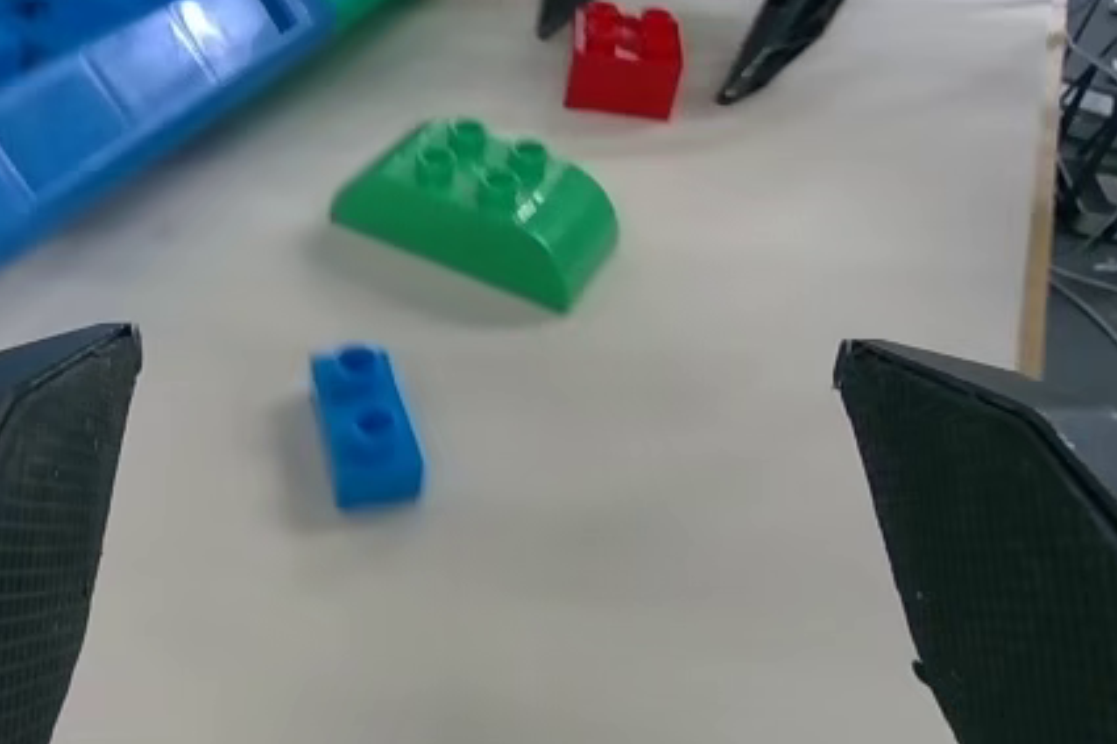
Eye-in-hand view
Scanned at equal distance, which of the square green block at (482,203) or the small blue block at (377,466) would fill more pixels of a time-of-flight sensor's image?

the square green block

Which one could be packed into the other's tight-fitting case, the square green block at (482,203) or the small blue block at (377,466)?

the small blue block

